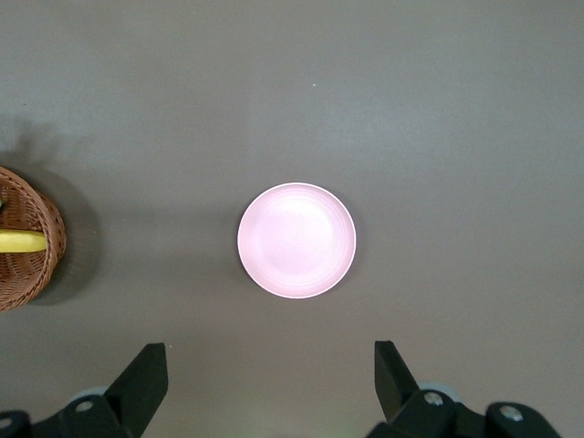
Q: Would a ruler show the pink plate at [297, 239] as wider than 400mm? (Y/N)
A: N.
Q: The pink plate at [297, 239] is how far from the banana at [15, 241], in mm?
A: I'd say 449mm.
